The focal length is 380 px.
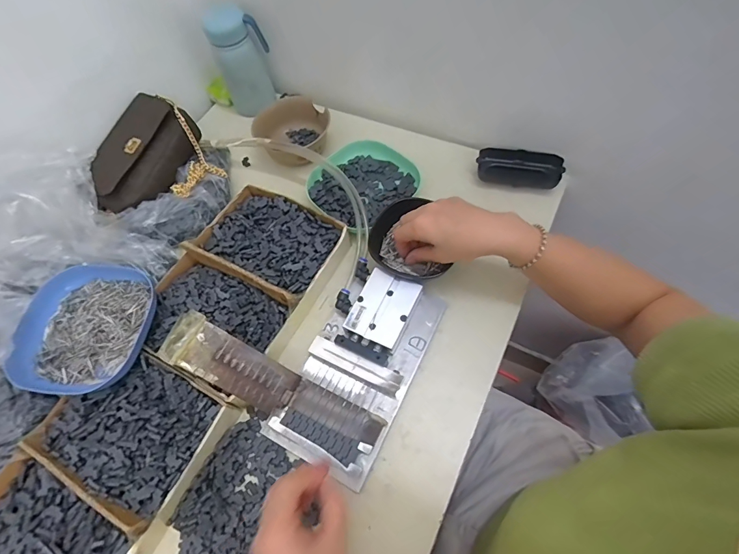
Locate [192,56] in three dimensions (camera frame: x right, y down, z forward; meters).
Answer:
(-0.282, -0.351, 0.607)

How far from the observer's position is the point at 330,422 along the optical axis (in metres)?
0.390

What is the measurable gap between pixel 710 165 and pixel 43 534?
2.318ft

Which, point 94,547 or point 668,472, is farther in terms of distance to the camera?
point 94,547

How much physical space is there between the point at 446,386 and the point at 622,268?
0.213 metres

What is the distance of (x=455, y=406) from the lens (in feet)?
1.320

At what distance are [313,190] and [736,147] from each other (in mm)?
430

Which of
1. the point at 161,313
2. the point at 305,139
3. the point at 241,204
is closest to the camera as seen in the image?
the point at 161,313

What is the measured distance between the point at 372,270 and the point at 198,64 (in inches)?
18.34

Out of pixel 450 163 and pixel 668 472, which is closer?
pixel 668 472

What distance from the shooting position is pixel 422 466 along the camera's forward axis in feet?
1.250

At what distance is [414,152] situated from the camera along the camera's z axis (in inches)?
23.11

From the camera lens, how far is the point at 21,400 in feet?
1.309

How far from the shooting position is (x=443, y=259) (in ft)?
1.363

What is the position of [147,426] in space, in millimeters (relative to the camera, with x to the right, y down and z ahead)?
(-219, 149, 378)

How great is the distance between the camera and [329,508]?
0.303 meters

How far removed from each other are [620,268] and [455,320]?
6.87 inches

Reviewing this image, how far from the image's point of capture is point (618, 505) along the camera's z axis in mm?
263

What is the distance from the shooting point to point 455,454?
0.384m

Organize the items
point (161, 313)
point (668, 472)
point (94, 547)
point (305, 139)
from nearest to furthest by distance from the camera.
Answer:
point (668, 472)
point (94, 547)
point (161, 313)
point (305, 139)

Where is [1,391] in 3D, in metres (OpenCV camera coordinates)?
(-0.385, 0.119, 0.400)

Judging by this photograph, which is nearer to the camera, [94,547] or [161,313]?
[94,547]

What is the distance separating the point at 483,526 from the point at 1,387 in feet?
1.784
